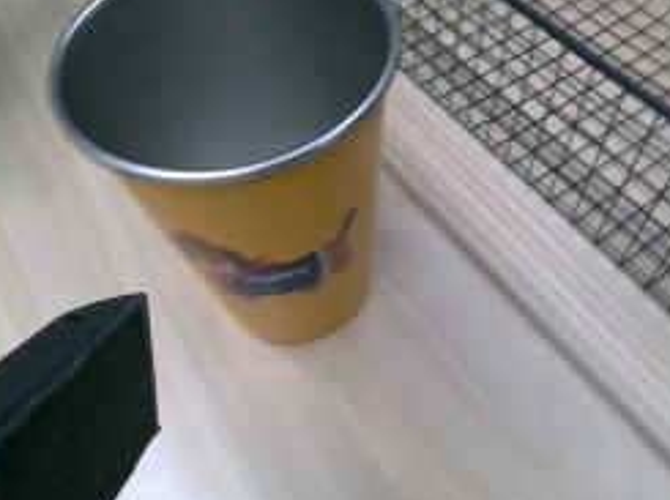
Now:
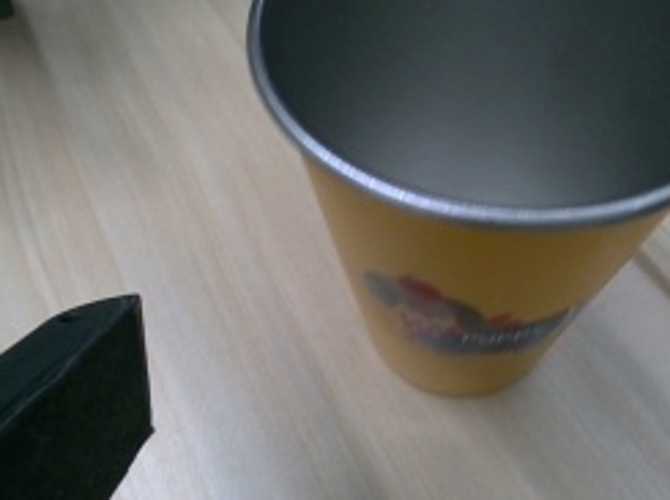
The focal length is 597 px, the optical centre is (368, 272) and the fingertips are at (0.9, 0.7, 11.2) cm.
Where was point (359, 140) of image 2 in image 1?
[161, 145]
